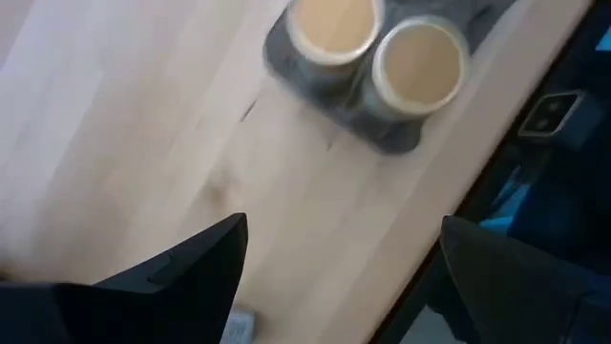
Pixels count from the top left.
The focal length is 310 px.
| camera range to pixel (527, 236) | 0.291 m. |
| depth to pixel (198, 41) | 0.303 m. |
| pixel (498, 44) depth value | 0.298 m. |
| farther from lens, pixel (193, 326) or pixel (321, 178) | Pixel (321, 178). |
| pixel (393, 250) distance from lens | 0.321 m. |
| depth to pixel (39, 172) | 0.319 m. |
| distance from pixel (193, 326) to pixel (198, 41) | 0.298 m. |
